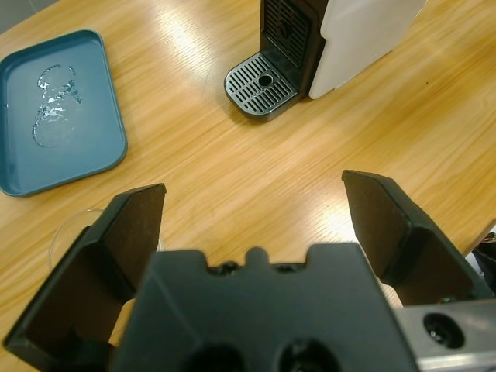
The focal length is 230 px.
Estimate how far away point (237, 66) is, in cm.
30.9
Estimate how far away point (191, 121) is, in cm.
31.7
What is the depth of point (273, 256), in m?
0.273
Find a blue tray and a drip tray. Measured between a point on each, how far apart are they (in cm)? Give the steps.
Blue tray: pixel (63, 135), depth ≈ 30.8 cm
Drip tray: pixel (260, 92), depth ≈ 30.1 cm
Gap in the image plane ≈ 27.2 cm
Depth gap = 30.8 - 30.1 = 0.7 cm
Total distance = √(gap in the image plane² + depth gap²) = √(27.2² + 0.7²) = 27.2 cm
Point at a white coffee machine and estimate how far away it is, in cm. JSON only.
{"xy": [318, 43], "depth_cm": 23.2}
